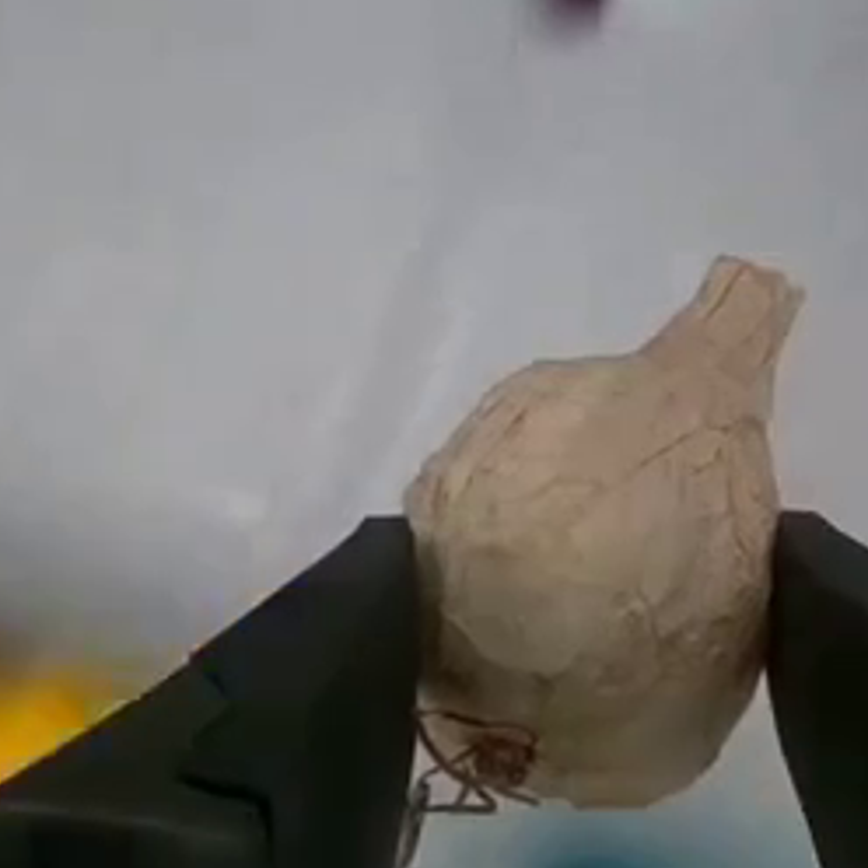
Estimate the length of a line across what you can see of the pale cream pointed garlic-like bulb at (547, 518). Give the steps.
Real size ≈ 3.4 cm
Endpoints: (406, 504), (771, 542)
Size in pixels = sqrt((771 - 406)^2 + (542 - 504)^2) = 367 px
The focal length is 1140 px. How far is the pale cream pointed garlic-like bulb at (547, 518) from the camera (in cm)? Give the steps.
Distance = focal length * real size / size in pixels = 1140 * 3.4 / 367 = 10.6 cm
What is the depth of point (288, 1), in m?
0.338
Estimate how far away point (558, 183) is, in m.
0.328
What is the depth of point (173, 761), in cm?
6.1
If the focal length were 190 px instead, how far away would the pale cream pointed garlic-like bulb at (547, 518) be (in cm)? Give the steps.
Distance = focal length * real size / size in pixels = 190 * 3.4 / 367 = 1.8 cm
